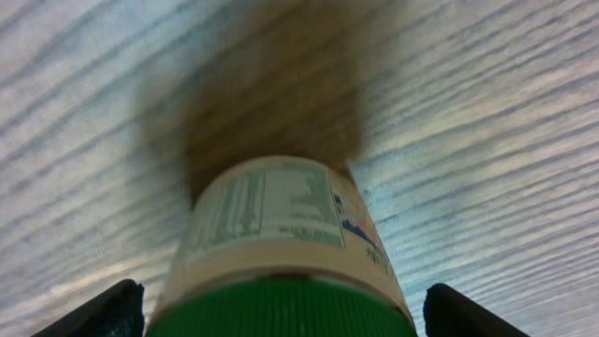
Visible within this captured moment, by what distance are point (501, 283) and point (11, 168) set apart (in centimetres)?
20.8

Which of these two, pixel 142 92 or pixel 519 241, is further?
pixel 519 241

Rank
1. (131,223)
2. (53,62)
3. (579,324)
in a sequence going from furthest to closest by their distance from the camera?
(579,324) > (131,223) > (53,62)

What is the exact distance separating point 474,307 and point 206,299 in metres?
0.058

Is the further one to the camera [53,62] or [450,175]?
[450,175]

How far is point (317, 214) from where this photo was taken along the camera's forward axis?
0.272ft

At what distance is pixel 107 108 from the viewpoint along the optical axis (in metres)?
0.111

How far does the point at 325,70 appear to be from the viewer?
11.1 centimetres

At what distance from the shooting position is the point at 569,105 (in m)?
0.122

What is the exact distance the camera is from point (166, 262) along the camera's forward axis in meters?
0.141

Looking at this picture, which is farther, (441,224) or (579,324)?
(579,324)

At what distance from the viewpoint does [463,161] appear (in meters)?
0.129

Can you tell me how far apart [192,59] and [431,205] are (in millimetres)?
104

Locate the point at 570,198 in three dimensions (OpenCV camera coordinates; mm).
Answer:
(111, 13, 140)

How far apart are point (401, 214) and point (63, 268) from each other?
0.142 meters

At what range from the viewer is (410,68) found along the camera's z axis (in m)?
0.113

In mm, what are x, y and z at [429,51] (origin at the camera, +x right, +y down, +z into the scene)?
(42, -38, 111)

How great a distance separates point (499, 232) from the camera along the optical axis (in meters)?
0.145

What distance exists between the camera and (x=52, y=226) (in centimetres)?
13.0

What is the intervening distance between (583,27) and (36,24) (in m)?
0.170

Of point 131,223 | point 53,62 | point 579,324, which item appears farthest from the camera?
point 579,324

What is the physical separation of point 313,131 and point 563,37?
0.086 meters

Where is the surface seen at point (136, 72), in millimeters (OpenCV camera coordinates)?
(-52, -30, 107)
